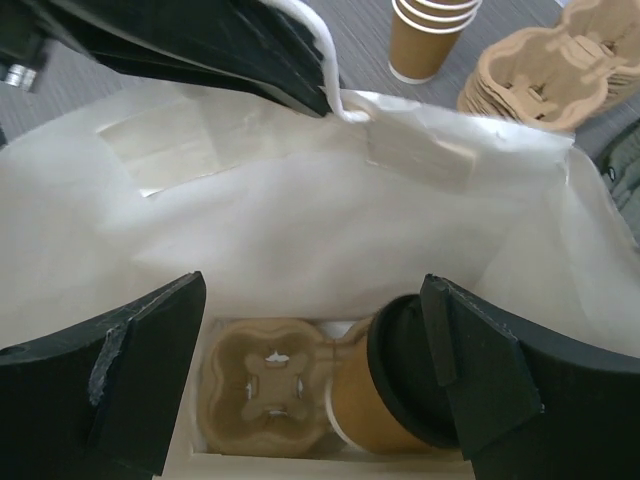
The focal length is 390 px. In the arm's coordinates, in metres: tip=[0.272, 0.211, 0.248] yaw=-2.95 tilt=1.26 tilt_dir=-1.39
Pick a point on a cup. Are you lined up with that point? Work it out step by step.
Cup: at (423, 37)
Going straight down, the gripper lands at: (308, 340)
Offset right in the image ≈ 0.111 m
Offset up in the image ≈ 0.302 m
Image right, in the arm's axes = (cos(yaw), sin(yaw)) = (cos(-2.95), sin(-2.95)) = (-0.982, -0.190)
Image up, in the arm's axes = (-sin(yaw), cos(yaw)) = (0.190, -0.982)
Move = offset right · image right + offset up · image up = 0.111 · (-0.982, -0.190) + 0.302 · (0.190, -0.982) = (-0.052, -0.318) m
Target = tip + move = (0.272, 0.211) + (-0.052, -0.318) = (0.220, -0.107) m
Distance to move = √((-0.052)² + (-0.318)²) = 0.322 m
Lined up (within 0.02 m)? 0.322 ≥ 0.02, so no
